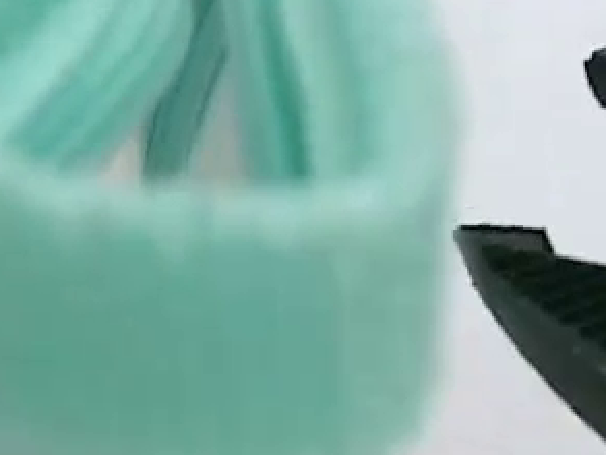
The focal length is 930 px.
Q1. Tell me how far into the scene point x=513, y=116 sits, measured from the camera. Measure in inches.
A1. 16 inches

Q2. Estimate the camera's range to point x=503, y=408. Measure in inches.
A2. 11 inches

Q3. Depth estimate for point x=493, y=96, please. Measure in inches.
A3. 16 inches

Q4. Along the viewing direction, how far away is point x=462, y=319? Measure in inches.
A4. 12 inches

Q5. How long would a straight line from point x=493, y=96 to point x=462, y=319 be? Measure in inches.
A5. 5 inches

